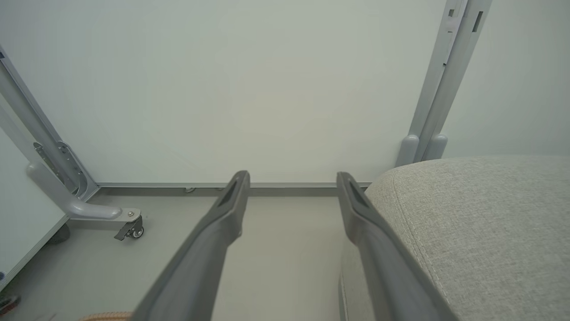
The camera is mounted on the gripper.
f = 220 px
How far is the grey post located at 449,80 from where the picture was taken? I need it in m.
0.46 metres.
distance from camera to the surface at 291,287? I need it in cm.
49 centimetres.
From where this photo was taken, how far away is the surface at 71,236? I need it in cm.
63 centimetres.
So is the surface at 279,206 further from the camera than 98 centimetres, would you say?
No.
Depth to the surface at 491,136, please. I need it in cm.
53 centimetres.
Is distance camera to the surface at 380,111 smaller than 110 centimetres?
Yes.
